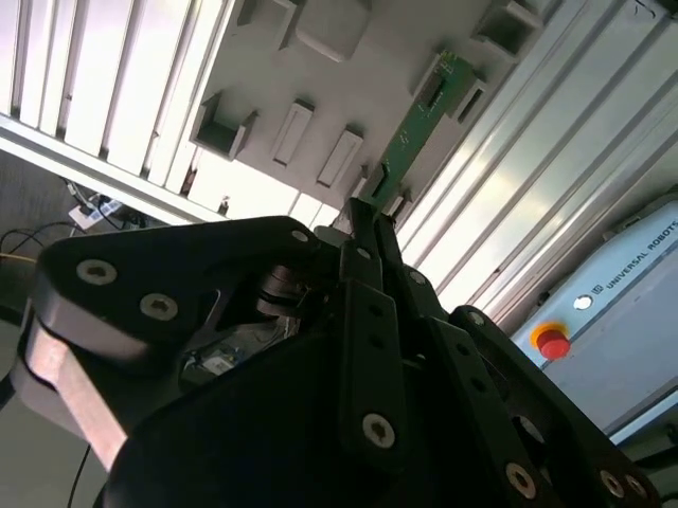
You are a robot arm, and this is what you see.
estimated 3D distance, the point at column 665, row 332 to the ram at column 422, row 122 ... 17 inches
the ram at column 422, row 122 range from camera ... 6 inches
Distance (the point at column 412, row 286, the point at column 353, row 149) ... 10 inches
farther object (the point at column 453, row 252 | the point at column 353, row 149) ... The point at column 453, row 252
